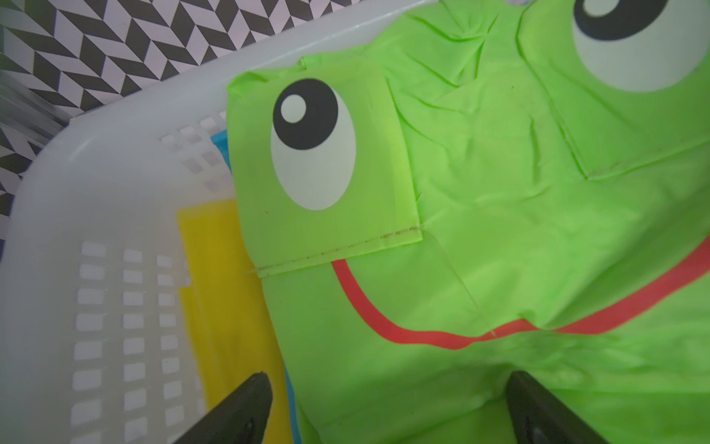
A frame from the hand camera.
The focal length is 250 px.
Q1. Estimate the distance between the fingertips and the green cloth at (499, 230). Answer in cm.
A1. 7.5 cm

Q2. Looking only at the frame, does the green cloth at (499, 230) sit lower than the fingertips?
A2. no

